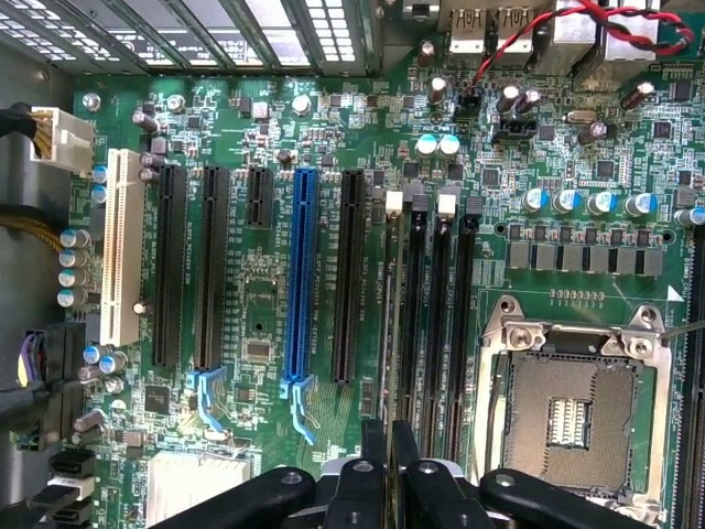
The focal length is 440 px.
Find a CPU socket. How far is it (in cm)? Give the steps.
Pixel: (573, 414)
Endpoints: (476, 399), (668, 415)
Span in the image = √((668 - 476)² + (415 - 399)²) = 193 px
Actual span ≈ 7.8 cm
Depth = focal length × actual span / span in the image = 440 × 7.8 / 193 = 17.8 cm
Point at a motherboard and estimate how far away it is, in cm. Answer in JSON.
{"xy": [258, 303], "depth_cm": 19.6}
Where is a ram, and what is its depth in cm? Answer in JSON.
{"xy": [387, 320], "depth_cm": 18.8}
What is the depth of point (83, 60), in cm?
18.8
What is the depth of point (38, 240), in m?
0.20
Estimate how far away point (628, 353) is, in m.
0.17
